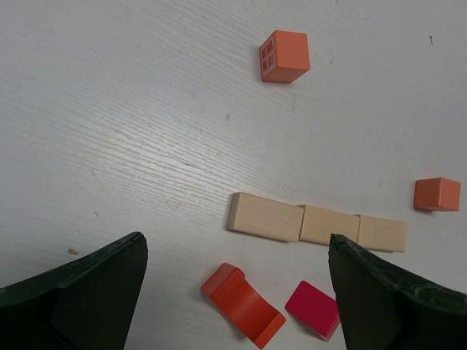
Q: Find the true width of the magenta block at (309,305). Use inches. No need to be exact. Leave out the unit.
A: 1
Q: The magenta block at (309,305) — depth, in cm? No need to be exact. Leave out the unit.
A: 28
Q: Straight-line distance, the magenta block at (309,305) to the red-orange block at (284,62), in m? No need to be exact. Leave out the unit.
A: 0.20
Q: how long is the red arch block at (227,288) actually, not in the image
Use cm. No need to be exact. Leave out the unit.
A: 6
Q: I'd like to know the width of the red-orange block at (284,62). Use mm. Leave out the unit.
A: 39
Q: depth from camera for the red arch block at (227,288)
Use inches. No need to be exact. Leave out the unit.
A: 9
